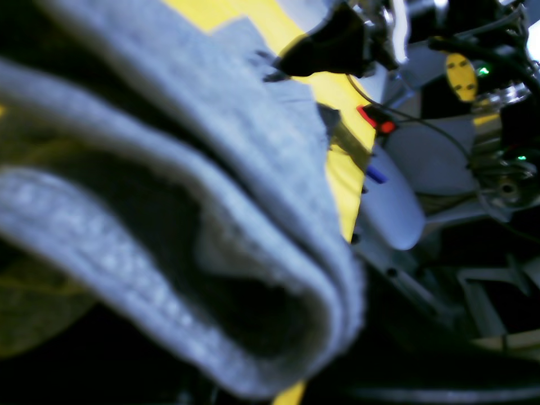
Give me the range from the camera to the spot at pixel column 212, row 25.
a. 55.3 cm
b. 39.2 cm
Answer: b.
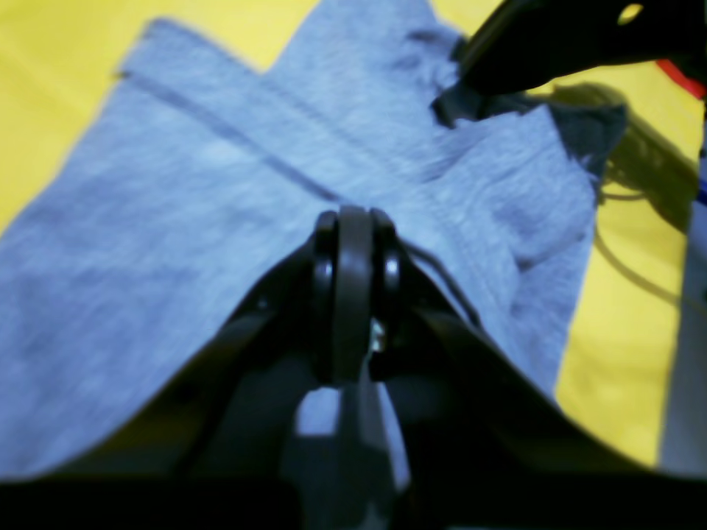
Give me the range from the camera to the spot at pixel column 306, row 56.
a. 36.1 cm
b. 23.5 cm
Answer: b.
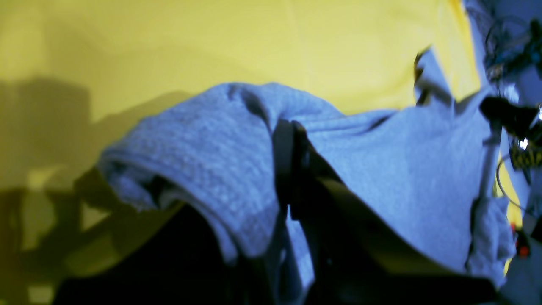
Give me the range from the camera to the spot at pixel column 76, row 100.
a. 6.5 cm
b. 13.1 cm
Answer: b.
